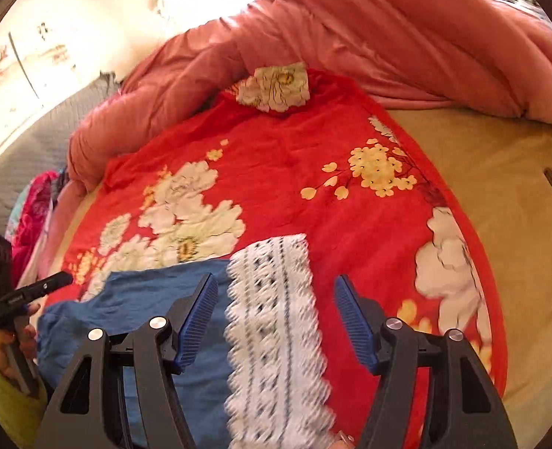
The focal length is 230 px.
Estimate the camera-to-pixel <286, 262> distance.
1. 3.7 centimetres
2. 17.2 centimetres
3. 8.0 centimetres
2. 17.2 centimetres

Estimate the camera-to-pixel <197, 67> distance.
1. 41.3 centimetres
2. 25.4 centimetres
1. 41.3 centimetres

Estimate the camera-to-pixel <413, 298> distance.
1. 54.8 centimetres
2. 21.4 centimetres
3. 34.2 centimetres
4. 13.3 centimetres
4. 13.3 centimetres

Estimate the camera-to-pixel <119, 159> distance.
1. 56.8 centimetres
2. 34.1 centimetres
1. 56.8 centimetres

